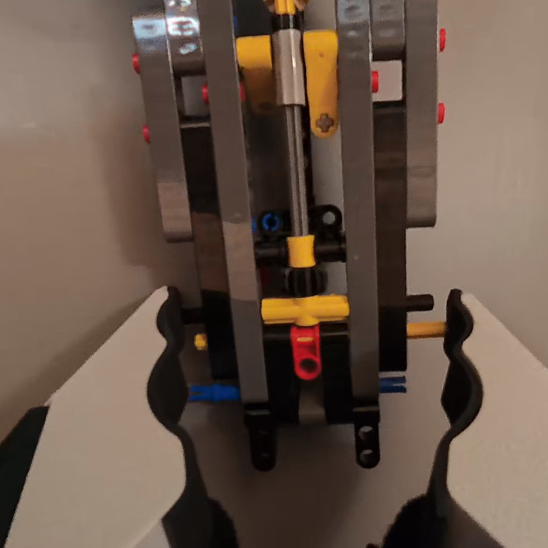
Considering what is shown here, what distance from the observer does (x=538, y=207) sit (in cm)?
17.1

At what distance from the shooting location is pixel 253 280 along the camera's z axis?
0.420 ft

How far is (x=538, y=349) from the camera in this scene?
16.8 centimetres

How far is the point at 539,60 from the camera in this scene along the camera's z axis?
0.567ft

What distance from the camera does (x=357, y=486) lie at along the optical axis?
0.521ft

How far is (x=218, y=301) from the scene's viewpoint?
5.21 inches
